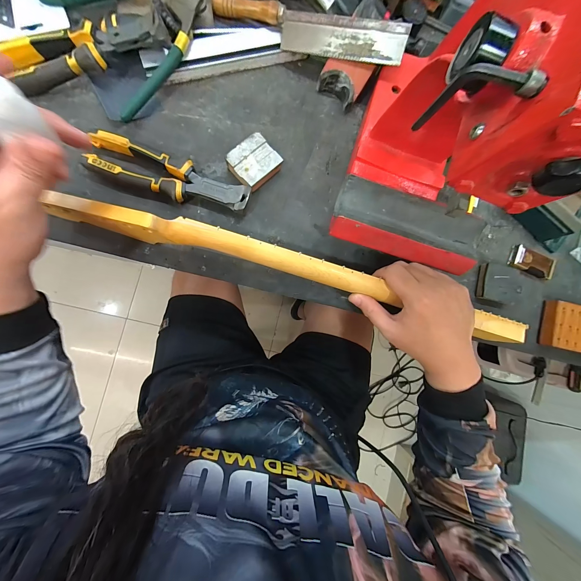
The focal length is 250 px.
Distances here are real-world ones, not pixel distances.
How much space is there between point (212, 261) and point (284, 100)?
258 mm

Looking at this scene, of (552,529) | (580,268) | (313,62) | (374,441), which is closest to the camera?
(313,62)

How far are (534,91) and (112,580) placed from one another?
13.80 inches

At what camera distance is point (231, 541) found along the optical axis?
185 mm

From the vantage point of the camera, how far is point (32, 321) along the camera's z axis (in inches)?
10.35

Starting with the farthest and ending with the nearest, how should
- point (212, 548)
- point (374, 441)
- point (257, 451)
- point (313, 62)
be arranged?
point (374, 441) → point (313, 62) → point (257, 451) → point (212, 548)

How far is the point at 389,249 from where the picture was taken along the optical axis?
0.315 metres

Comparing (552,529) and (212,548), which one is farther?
(552,529)

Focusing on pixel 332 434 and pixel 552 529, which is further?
pixel 552 529

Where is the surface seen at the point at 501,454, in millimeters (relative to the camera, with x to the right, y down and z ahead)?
(785, 609, 934)

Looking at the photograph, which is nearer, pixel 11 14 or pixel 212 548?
pixel 212 548

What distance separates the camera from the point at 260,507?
0.222m

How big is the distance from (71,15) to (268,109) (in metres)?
0.267

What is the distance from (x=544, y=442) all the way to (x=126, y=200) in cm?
138.8

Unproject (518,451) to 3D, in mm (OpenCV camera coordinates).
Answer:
(822, 579, 907)

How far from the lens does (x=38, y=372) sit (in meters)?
0.265

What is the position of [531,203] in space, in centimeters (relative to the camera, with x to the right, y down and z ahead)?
(16.2, -5.8, 17.0)

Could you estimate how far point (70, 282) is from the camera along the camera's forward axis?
102.0 cm

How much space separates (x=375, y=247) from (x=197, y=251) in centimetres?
23.6

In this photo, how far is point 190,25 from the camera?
1.062ft

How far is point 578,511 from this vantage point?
2.572ft

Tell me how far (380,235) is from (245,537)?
0.311 metres

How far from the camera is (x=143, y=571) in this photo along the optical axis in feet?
0.516
